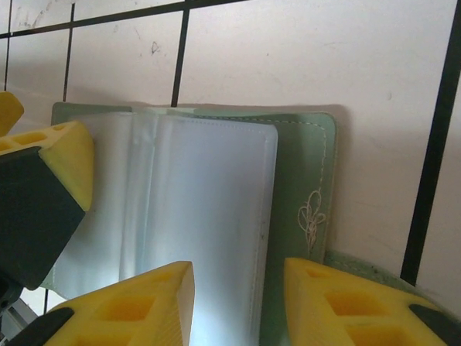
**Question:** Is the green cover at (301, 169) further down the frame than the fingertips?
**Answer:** no

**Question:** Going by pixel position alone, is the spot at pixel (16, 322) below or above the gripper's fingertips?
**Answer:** below

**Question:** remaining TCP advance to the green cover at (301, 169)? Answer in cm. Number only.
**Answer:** 2.1

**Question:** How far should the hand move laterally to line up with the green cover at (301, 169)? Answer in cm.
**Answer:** right by 2.1

